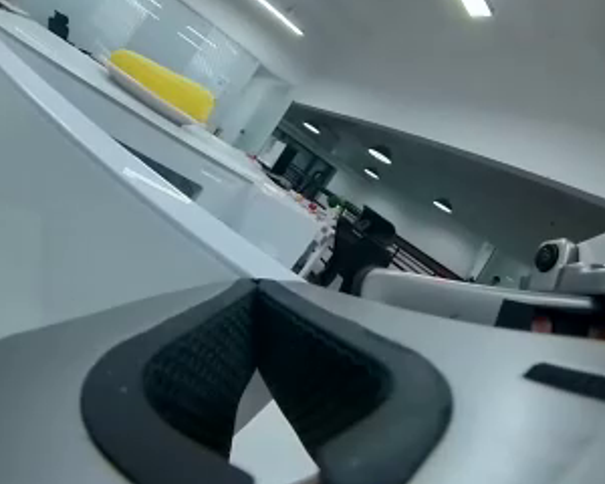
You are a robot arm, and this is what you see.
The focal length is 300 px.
Query: What's the depth to the surface at (396, 15)?
(A) 179 cm
(B) 91 cm
(C) 352 cm
(D) 694 cm
Result: C
Query: How far back from the lens is the surface at (493, 122)?
(A) 287 cm
(B) 152 cm
Result: A
Query: is the surface at (236, 134) nearer to camera compared to the surface at (480, 122)
(A) Yes
(B) No
Result: B
